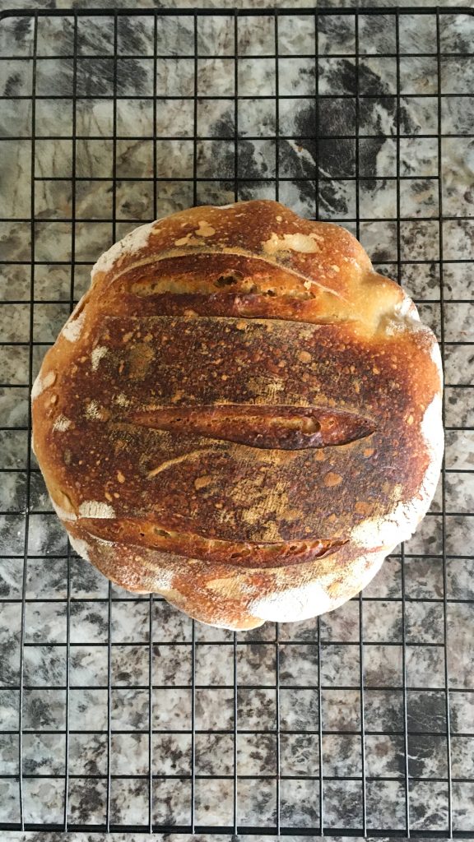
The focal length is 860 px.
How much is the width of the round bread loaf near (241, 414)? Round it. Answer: 23 cm
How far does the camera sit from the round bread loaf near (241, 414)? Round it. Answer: 47 cm
